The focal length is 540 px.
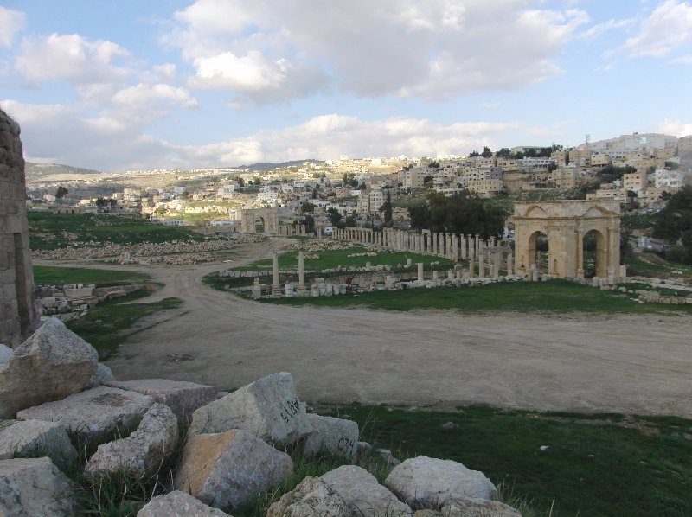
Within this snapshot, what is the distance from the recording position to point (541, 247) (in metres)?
55.5

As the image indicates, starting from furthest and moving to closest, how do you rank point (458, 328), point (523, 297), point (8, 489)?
point (523, 297)
point (458, 328)
point (8, 489)

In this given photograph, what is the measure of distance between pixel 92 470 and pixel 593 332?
17.1 m

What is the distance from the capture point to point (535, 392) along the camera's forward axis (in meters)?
12.0

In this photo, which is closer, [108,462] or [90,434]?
[108,462]

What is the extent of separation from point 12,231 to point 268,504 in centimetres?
1126

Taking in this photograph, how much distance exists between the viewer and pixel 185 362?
48.9 feet

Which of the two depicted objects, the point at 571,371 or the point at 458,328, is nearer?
the point at 571,371

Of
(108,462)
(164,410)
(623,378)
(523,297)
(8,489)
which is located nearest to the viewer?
(8,489)

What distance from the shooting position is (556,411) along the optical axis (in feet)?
35.4

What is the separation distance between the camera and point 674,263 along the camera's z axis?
4788 cm

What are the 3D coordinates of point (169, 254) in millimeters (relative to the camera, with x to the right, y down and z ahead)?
(-17769, -393, 54719)

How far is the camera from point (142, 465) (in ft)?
14.5

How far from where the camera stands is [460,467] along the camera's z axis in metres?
5.33

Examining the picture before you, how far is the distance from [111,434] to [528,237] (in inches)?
1255

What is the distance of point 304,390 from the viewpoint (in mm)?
12164

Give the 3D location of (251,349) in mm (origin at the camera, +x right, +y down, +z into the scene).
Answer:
(-2842, 2738, 16266)

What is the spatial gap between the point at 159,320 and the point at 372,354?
9.70 metres

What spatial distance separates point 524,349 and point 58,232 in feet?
211

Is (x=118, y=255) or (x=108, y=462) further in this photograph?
(x=118, y=255)

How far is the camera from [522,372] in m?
13.5

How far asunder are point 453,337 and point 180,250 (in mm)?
46585

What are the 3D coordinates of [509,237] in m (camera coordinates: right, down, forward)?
(21.11, -2.73, 69.81)
